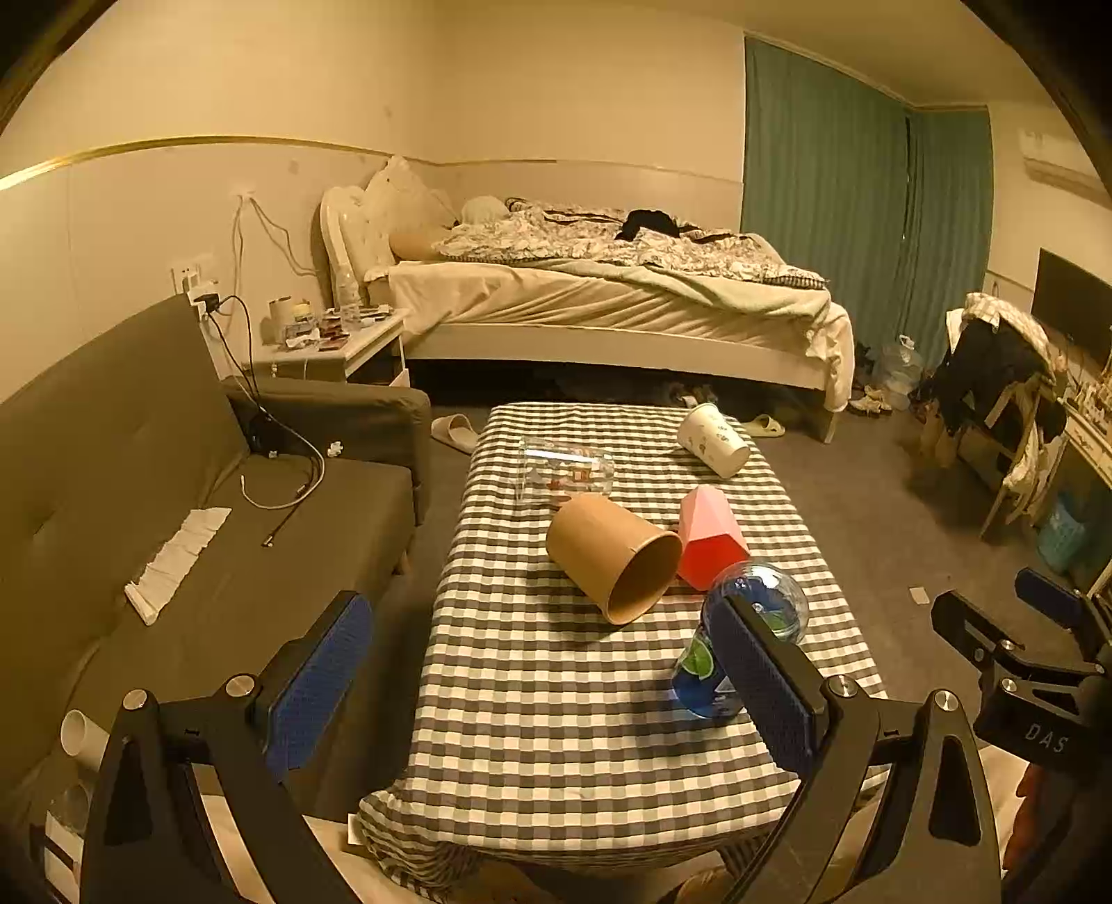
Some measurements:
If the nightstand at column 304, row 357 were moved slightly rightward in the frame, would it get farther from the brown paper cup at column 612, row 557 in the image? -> no
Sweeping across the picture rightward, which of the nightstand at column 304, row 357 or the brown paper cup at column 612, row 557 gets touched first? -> the nightstand
